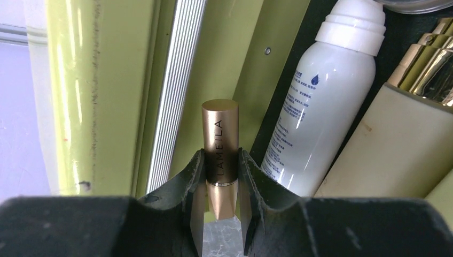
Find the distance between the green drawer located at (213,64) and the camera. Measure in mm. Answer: Maybe 128 mm.
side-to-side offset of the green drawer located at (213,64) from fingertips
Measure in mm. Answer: Just about 5 mm left.
